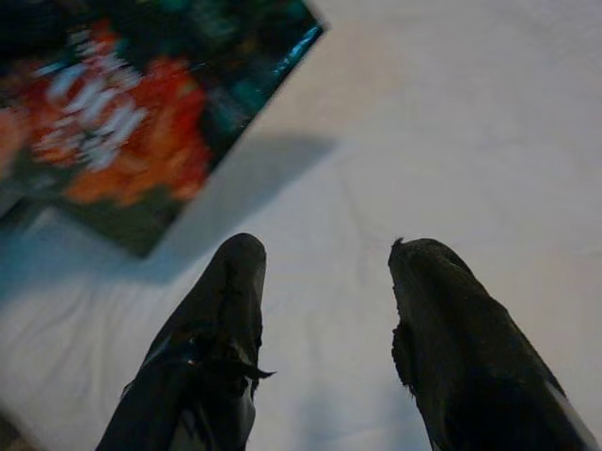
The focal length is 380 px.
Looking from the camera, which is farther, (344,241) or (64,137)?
(344,241)

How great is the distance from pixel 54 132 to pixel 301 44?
164 mm

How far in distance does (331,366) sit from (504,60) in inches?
15.64

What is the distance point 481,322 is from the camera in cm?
6.5

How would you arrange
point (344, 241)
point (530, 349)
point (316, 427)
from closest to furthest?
point (530, 349) < point (316, 427) < point (344, 241)

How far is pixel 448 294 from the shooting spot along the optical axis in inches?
2.85

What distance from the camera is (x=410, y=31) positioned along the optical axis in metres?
0.490

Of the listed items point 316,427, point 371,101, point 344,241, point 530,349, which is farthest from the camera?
point 371,101

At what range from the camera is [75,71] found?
21.5 cm

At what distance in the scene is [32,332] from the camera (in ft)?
0.927

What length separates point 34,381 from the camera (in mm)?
274

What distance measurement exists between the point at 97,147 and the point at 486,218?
279 millimetres

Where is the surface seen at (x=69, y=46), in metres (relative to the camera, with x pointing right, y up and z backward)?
(-0.129, 0.101, -0.211)

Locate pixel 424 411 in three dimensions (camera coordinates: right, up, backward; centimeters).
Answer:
(2.5, -3.7, -7.6)

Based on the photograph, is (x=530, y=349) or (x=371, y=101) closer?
(x=530, y=349)

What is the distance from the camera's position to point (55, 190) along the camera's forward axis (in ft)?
0.754

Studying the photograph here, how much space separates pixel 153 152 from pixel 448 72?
0.341 m

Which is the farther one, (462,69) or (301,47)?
(462,69)

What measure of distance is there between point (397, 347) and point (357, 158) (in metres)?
0.272

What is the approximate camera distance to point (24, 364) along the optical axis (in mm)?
278

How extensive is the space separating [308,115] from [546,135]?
0.225m

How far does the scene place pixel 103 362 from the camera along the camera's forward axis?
262mm

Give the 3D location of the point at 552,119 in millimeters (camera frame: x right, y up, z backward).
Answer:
(240, 101, -354)
